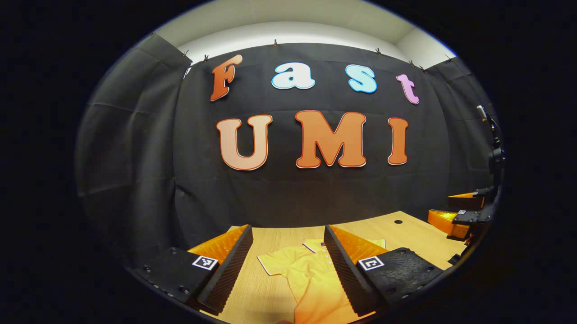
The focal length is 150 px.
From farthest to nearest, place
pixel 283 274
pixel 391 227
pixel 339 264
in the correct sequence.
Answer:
pixel 391 227 → pixel 283 274 → pixel 339 264

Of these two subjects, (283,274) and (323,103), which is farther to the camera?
(323,103)

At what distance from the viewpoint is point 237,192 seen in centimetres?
75.1

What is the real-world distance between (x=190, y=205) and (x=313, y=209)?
29.66 inches

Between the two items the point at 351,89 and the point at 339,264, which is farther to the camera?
the point at 351,89

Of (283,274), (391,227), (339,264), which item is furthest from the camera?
(391,227)

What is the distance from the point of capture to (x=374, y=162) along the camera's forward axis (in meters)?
0.714

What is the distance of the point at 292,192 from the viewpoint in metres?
0.747

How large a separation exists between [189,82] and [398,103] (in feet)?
5.039

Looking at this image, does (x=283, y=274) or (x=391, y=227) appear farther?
(x=391, y=227)

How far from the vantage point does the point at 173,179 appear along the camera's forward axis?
71.1 centimetres

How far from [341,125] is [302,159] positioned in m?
0.297

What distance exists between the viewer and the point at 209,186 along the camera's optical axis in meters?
0.741

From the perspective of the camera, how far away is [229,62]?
28.12 inches

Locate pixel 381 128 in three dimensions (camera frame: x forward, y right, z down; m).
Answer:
(0.697, 0.550, -0.252)

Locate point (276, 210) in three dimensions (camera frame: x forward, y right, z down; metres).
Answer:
(0.754, -0.065, 0.283)

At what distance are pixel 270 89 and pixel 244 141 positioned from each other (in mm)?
370

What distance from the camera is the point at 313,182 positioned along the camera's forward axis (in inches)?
29.29

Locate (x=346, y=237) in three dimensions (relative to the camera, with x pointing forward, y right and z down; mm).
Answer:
(116, 57, 80)

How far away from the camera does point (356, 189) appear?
2.394ft

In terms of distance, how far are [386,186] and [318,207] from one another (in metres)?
0.441

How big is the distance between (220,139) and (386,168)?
38.85 inches

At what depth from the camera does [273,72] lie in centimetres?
70.7
